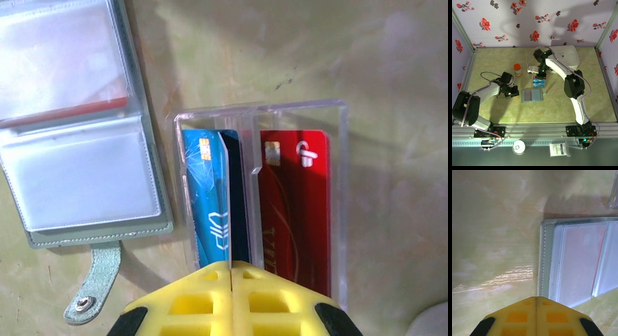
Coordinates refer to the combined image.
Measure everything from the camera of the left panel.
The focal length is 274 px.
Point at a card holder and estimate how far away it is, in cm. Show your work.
Position in the image: (157, 182)
Edge pixels: (4, 171), (154, 139)
Span in pixels = √((154 - 4)² + (171 - 139)²) = 153 px
True span ≈ 10.0 cm
Distance = focal length · true span / span in pixels = 274 · 10.0 / 153 = 17.9 cm
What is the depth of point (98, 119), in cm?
15.9
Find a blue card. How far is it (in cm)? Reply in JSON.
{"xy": [203, 195], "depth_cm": 14.6}
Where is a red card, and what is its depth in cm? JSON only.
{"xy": [294, 203], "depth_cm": 12.0}
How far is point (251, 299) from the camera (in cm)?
7.0
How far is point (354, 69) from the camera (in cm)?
15.0
